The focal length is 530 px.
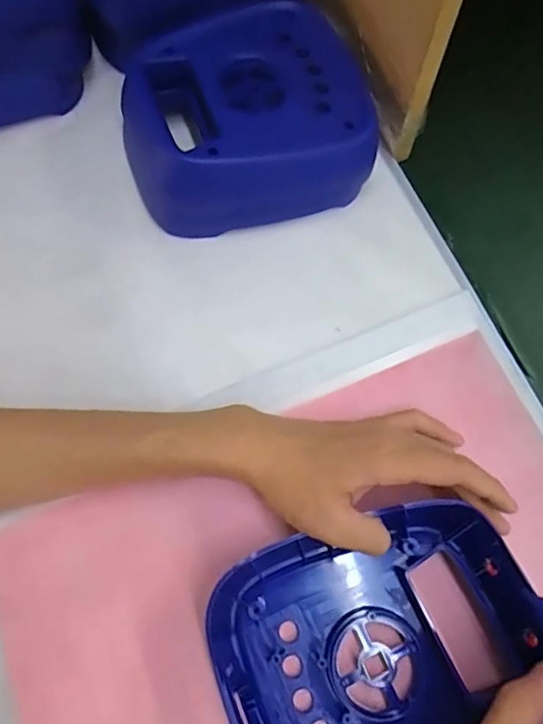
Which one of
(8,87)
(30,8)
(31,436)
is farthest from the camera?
(8,87)

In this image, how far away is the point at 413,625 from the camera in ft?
1.077

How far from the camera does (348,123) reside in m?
0.368

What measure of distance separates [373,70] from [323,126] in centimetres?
7.8

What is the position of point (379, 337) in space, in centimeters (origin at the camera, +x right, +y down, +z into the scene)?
(7.7, -1.9, 38.5)

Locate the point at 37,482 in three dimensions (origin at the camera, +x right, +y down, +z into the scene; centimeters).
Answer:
(-14.3, 7.3, 32.2)

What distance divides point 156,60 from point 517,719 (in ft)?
1.442

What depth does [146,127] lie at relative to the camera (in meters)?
0.424

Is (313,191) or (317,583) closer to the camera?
(317,583)

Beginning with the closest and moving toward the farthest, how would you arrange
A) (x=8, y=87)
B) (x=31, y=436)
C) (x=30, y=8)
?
(x=31, y=436)
(x=30, y=8)
(x=8, y=87)

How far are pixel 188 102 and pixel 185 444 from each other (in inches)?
10.92

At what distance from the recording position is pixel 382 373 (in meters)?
0.379

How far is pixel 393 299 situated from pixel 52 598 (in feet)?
1.006

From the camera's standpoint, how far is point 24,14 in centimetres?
35.6

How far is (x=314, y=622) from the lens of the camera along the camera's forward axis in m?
0.330

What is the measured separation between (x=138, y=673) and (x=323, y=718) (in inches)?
4.53

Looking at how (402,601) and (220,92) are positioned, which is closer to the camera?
(402,601)

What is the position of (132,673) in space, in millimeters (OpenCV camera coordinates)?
(-87, 193, 336)

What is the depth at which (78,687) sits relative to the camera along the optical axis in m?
0.327

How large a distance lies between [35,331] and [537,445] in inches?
14.55

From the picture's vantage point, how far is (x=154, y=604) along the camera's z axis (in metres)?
0.350

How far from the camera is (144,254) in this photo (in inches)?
16.13
